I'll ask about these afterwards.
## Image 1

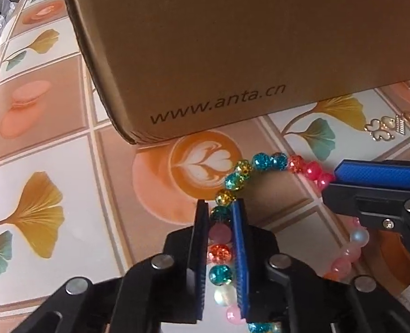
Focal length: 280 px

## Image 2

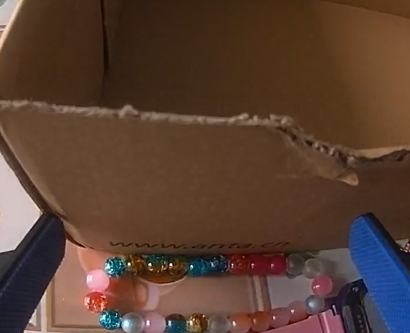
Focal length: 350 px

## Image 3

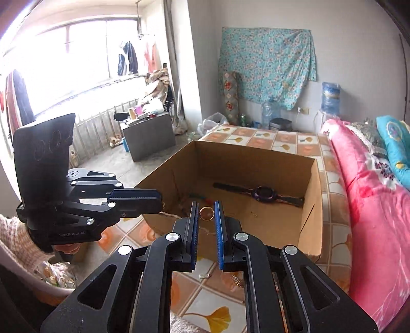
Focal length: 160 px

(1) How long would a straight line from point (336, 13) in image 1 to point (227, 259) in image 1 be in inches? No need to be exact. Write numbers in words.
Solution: Five inches
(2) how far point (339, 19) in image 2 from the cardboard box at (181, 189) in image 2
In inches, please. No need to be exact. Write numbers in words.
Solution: Ten inches
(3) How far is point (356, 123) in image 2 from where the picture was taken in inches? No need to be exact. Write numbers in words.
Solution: Nine inches
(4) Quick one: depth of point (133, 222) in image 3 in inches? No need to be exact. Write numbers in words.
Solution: Thirteen inches
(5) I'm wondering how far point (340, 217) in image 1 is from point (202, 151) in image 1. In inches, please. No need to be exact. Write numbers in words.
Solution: Three inches
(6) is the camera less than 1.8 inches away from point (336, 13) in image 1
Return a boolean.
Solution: False
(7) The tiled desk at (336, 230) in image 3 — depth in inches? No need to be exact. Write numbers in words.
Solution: Nine inches
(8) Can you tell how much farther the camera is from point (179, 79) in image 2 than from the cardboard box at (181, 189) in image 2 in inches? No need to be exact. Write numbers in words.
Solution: Five inches
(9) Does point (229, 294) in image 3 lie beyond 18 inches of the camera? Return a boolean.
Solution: False
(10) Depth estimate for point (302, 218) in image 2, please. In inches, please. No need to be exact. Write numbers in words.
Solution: Five inches
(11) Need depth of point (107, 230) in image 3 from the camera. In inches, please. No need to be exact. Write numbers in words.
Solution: Twelve inches
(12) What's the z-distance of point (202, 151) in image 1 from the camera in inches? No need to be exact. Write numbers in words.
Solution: Six inches
